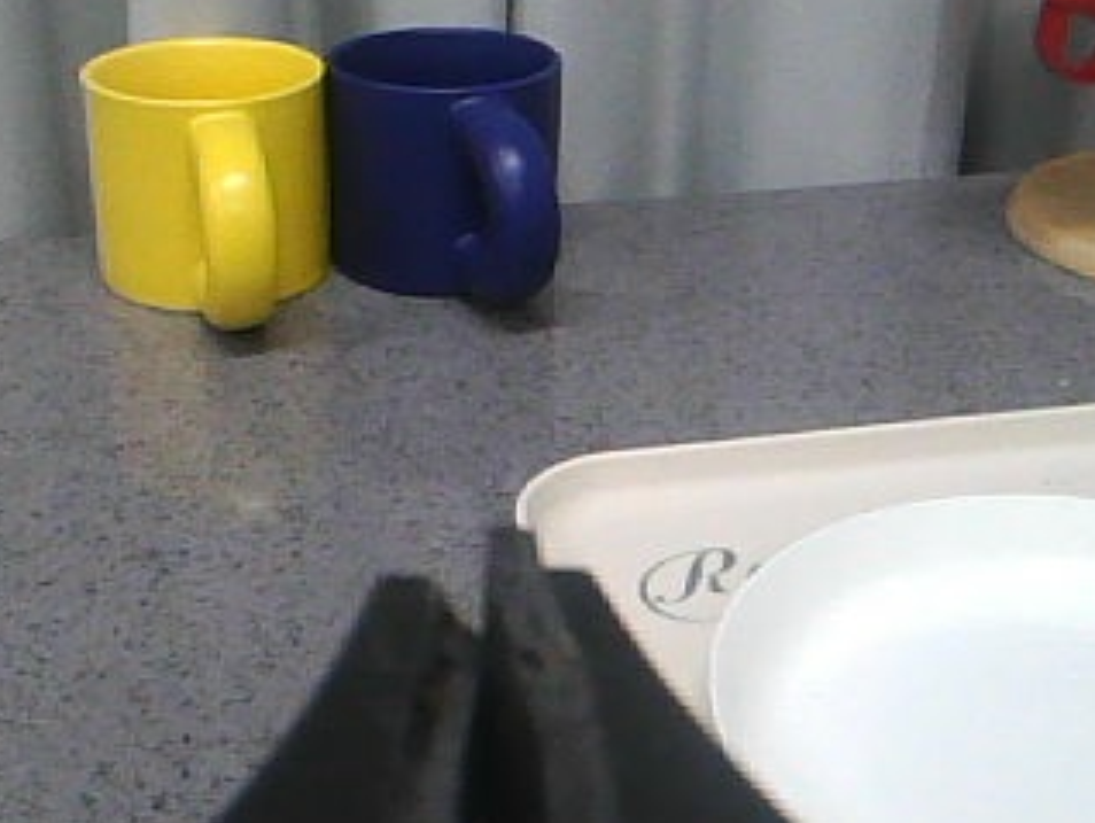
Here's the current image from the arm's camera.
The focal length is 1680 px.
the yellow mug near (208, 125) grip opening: 8.3 cm.
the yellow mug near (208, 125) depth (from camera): 57.9 cm.
